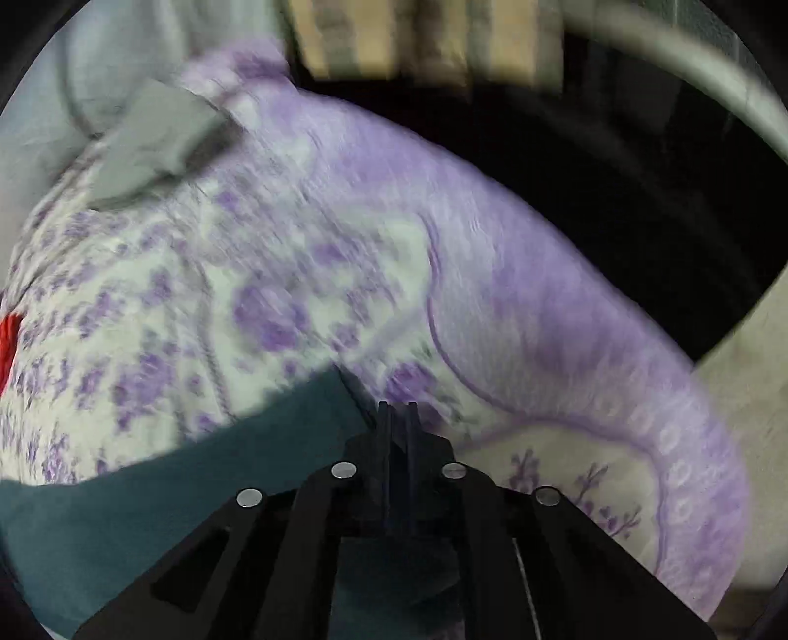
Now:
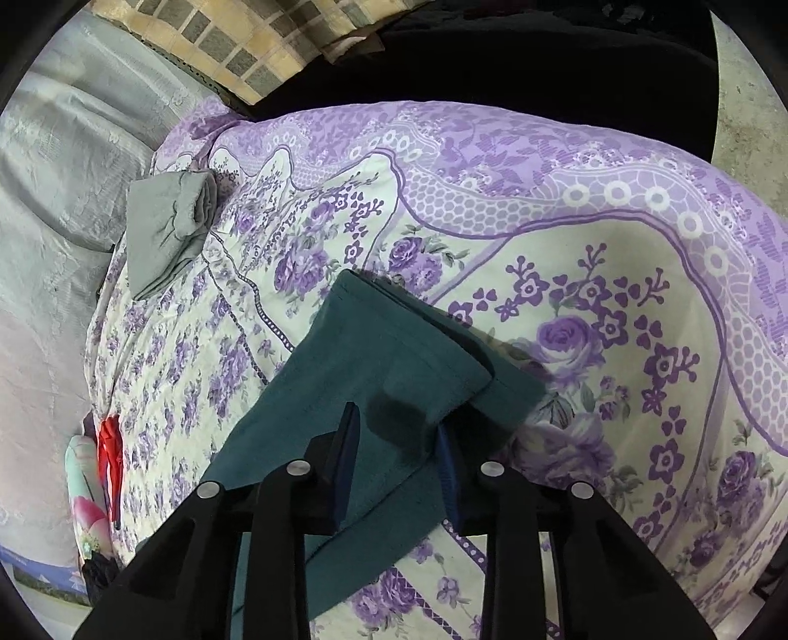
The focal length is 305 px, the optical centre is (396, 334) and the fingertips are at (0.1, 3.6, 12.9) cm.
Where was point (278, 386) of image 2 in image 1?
[200, 455]
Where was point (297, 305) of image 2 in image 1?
[253, 364]
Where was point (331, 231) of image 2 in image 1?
[323, 286]
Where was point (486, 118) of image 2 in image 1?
[558, 257]
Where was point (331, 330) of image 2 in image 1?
[292, 435]
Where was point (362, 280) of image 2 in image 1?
[346, 389]
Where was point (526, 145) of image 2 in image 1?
[586, 320]
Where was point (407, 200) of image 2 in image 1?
[433, 308]
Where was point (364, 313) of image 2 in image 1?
[337, 435]
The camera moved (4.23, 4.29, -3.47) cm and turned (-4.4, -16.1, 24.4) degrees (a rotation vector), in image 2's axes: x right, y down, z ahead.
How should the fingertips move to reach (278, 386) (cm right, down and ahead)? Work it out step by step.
In image 1: (200, 455)
Lens distortion: too large to triangulate
Depth ≈ 16.5 cm
Right of the camera ≈ -6.8 cm
Down from the camera ≈ 3.0 cm
Offset = (right, down, depth) − fingertips = (-6.8, 3.0, 16.5) − (0.1, 3.6, 12.9) = (-6.9, -0.6, 3.6) cm
Is that point where the fingertips would close? no
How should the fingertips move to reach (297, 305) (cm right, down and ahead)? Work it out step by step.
In image 1: (253, 364)
Lens distortion: too large to triangulate
Depth ≈ 19.5 cm
Right of the camera ≈ -6.6 cm
Down from the camera ≈ -1.9 cm
Offset = (right, down, depth) − fingertips = (-6.6, -1.9, 19.5) − (0.1, 3.6, 12.9) = (-6.7, -5.5, 6.6) cm
Is that point where the fingertips would close? no
